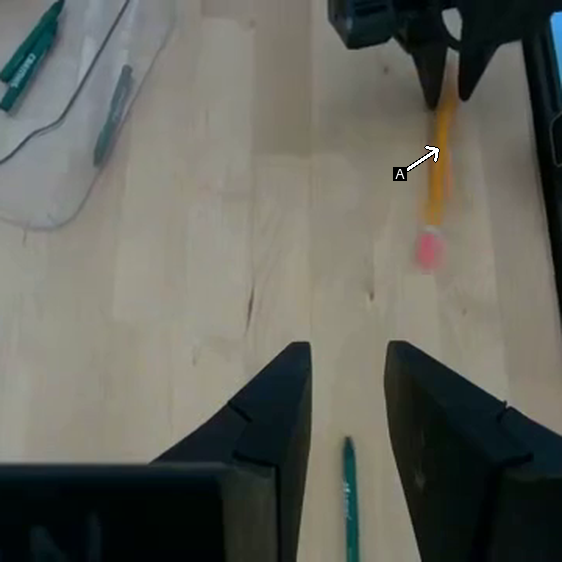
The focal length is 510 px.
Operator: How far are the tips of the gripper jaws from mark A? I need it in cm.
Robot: 34.3 centimeters
